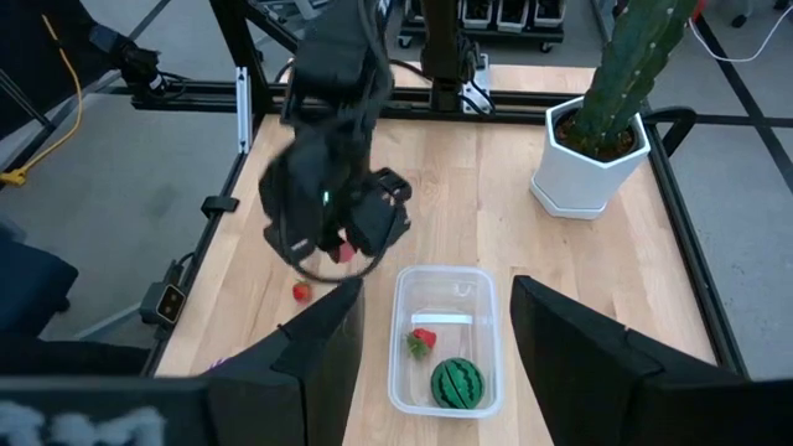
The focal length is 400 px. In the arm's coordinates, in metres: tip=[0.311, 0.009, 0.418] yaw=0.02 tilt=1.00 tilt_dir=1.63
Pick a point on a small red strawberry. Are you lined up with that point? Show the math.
Small red strawberry: at (424, 341)
Going straight down, the gripper lands: below the image
Gap right in the image ≈ 0.002 m
Gap up in the image ≈ 0.136 m
Image right, in the arm's axes = (cos(yaw), sin(yaw)) = (cos(0.02), sin(0.02)) = (1.000, 0.020)
Image up, in the arm's axes = (-sin(yaw), cos(yaw)) = (-0.020, 1.000)
Move = gap right · image right + gap up · image up = 0.002 · (1.000, 0.020) + 0.136 · (-0.020, 1.000) = (-0.001, 0.136) m
New position = tip + move = (0.311, 0.009) + (-0.001, 0.136) = (0.310, 0.145) m
Distance to move = √((-0.001)² + 0.136²) = 0.136 m
Lined up (within 0.02 m)? 0.136 ≥ 0.02, so no
